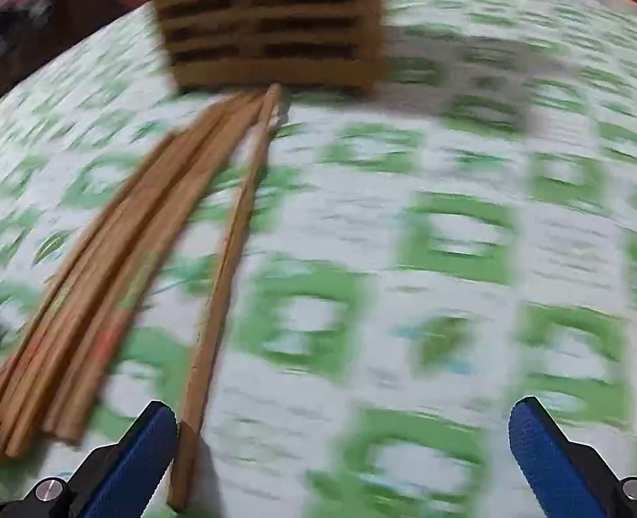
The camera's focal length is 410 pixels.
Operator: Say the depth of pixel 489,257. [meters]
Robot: 0.139
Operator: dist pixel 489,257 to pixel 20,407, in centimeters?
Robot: 18.4
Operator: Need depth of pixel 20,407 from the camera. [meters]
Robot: 0.112
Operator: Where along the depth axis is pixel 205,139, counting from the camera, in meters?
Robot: 0.202
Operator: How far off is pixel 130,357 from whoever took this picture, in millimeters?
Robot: 131
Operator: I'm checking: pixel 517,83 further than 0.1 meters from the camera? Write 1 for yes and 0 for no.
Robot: 1
